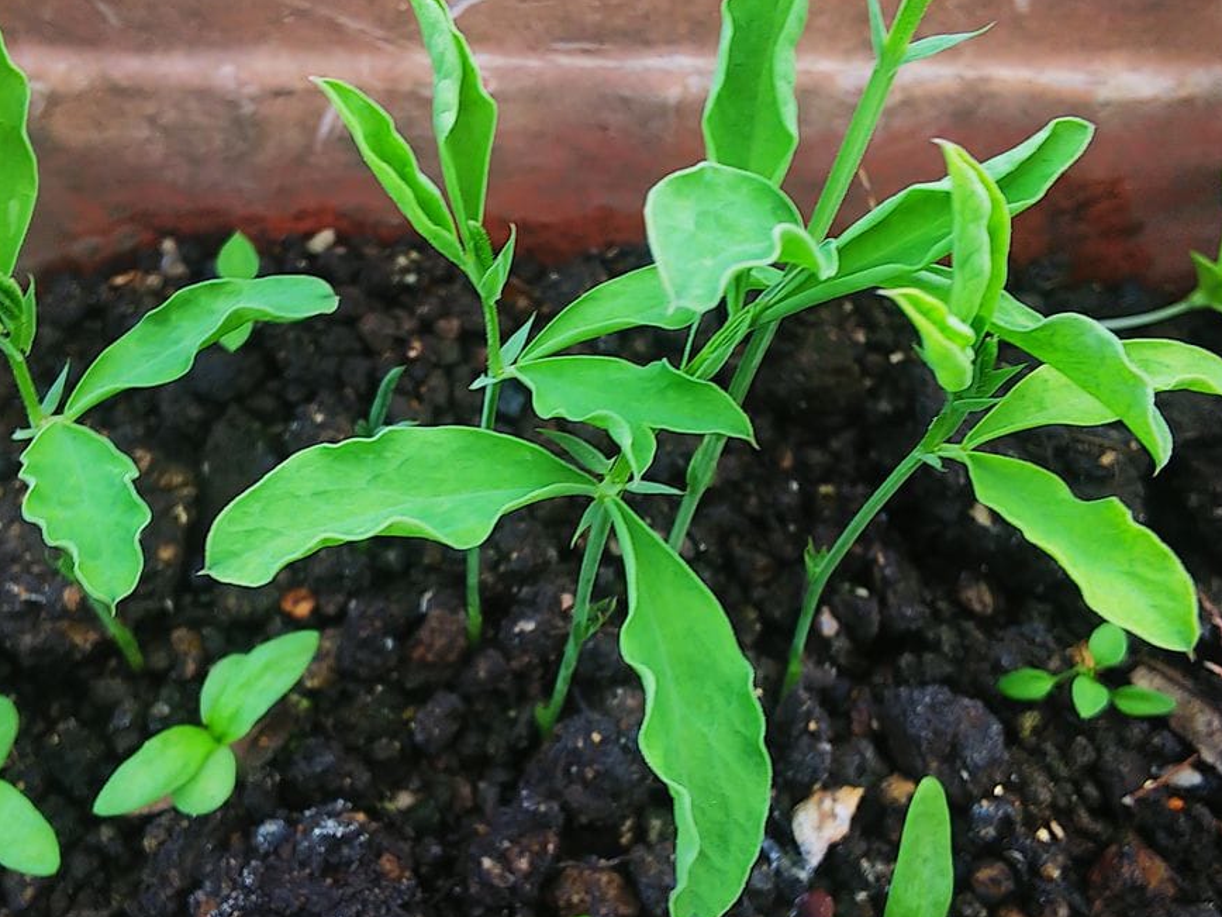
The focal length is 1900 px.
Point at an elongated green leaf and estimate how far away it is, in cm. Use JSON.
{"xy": [696, 723], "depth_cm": 15.4}
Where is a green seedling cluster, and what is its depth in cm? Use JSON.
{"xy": [214, 733], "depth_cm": 18.4}
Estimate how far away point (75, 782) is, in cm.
19.3
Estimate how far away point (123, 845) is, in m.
0.191
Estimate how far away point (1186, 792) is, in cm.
19.6
